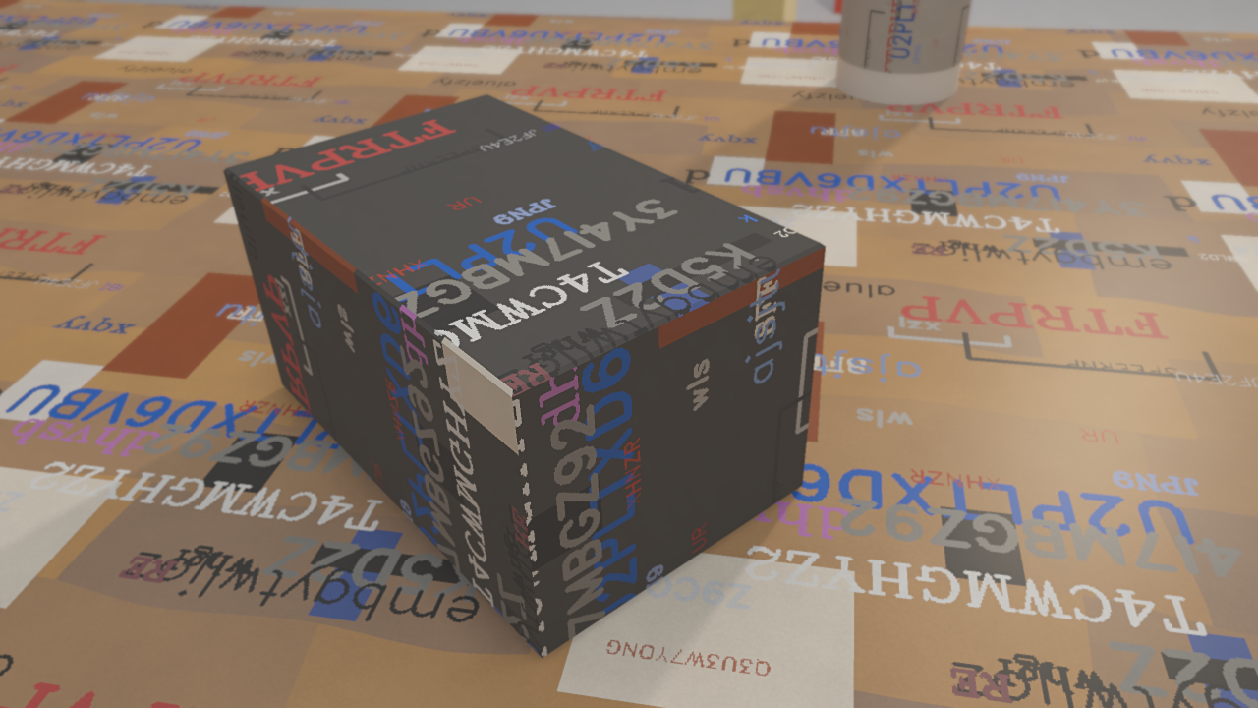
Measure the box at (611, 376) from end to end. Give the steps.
Actual span ≈ 14.5 cm
Edges: (373, 126), (748, 520)
Span in the image = √((748 − 373)² + (520 − 126)²) = 544 px
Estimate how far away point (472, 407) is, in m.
0.181
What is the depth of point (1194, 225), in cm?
35.7
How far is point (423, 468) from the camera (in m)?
0.216
